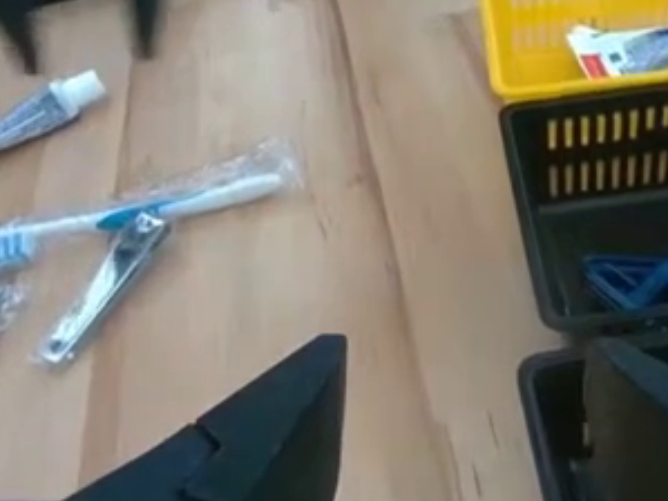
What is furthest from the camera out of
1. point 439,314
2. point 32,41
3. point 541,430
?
point 439,314

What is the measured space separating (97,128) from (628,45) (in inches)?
11.66

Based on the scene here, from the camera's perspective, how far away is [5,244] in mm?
373

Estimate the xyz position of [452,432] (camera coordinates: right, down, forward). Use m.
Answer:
(0.044, 0.067, 0.267)

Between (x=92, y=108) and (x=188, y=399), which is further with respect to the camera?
(x=92, y=108)

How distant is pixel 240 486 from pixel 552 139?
26.6cm

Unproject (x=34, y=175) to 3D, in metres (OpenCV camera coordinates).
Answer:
(-0.163, -0.041, 0.420)

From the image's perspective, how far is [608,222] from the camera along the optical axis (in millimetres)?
310

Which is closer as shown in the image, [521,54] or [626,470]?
[626,470]

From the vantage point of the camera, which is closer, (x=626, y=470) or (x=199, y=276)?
(x=626, y=470)

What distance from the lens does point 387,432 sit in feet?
0.90

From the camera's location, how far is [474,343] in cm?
28.9

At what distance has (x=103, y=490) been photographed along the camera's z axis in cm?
6.5

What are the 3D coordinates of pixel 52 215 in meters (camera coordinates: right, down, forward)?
(-0.145, -0.018, 0.395)

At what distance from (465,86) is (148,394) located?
0.23 metres

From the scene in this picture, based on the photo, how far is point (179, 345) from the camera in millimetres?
321

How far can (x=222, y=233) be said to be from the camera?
360 mm

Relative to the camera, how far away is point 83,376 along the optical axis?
12.65 inches

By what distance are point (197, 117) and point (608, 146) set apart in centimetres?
23.2

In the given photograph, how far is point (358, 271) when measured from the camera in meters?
0.33

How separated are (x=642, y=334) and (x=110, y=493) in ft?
0.63

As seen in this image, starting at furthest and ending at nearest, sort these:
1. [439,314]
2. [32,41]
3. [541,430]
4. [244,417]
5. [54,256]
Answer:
[54,256]
[439,314]
[32,41]
[541,430]
[244,417]

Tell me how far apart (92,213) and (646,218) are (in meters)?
0.27
